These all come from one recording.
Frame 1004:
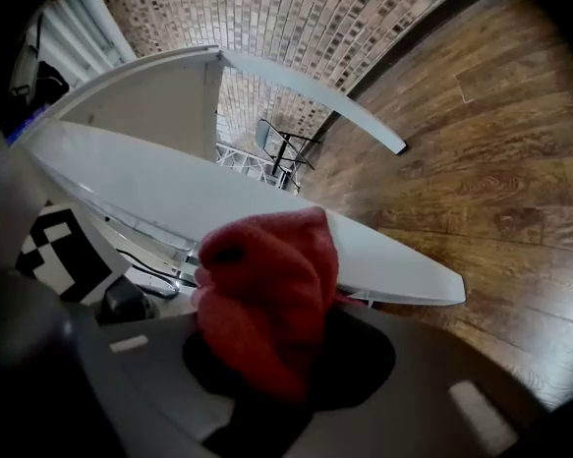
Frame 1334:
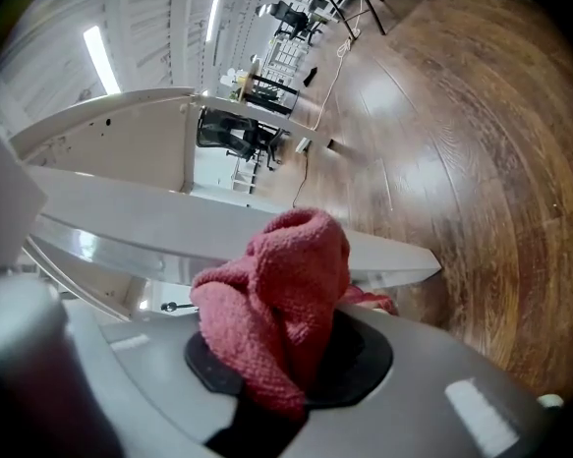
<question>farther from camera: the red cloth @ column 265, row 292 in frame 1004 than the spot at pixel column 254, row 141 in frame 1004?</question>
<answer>no</answer>
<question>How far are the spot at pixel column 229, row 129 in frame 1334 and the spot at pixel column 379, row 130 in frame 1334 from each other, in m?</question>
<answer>1.59 metres</answer>
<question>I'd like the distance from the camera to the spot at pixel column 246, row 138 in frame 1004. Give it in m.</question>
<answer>2.20 metres</answer>
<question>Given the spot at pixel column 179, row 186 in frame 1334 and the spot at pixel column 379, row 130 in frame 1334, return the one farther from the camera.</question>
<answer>the spot at pixel column 179, row 186 in frame 1334</answer>
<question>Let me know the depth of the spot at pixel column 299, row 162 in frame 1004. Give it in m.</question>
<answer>2.23 metres</answer>
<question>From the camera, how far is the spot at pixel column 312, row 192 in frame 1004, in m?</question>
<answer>1.28 metres</answer>
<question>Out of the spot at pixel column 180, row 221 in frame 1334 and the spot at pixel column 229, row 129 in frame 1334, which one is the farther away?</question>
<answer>the spot at pixel column 229, row 129 in frame 1334</answer>
